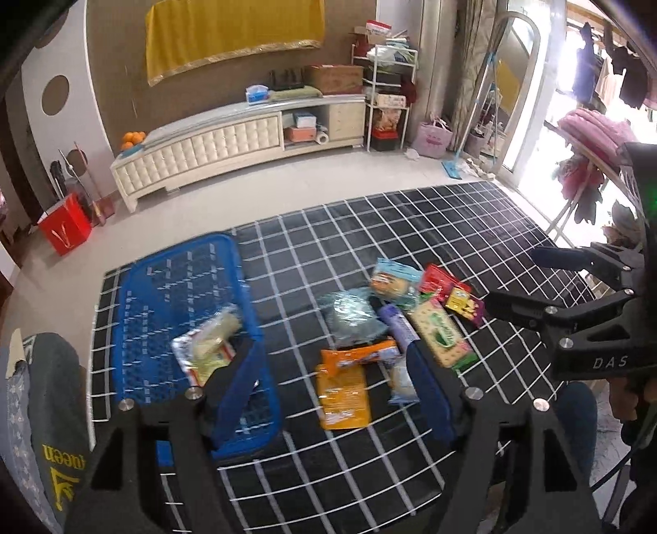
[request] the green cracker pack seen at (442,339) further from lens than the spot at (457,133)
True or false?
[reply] False.
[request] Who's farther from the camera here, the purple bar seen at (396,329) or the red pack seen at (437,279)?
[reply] The red pack.
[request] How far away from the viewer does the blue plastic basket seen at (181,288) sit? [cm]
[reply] 32.8 centimeters.
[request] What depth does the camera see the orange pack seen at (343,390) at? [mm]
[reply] 292 millimeters.
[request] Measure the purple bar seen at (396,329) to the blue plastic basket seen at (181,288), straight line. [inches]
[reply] 12.6 inches.
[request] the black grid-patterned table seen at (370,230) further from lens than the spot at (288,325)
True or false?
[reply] True.
